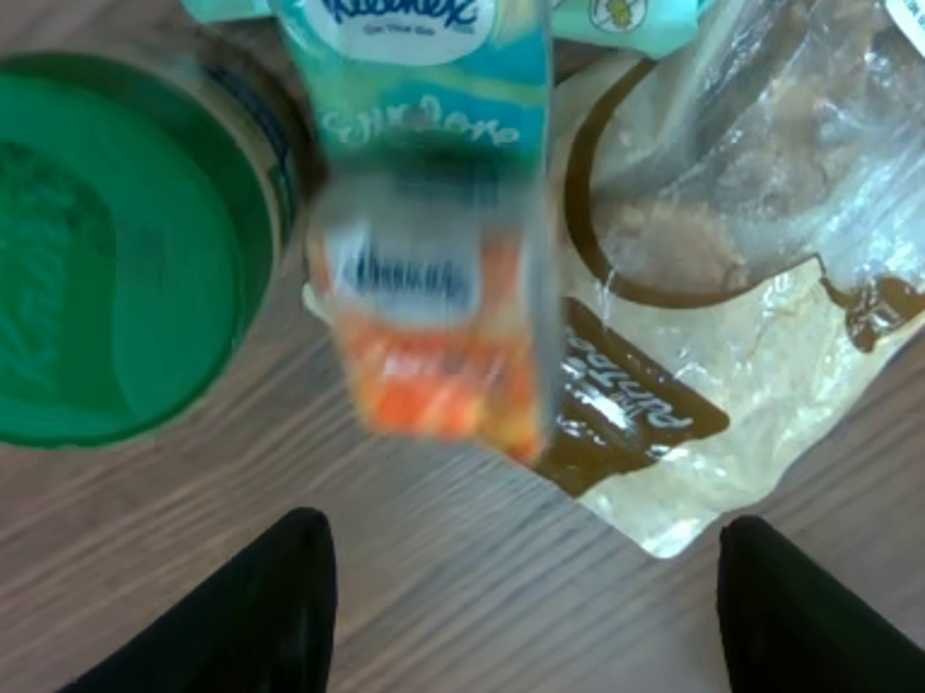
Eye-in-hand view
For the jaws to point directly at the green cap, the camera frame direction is up.
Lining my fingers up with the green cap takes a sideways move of eight centimetres to the left.
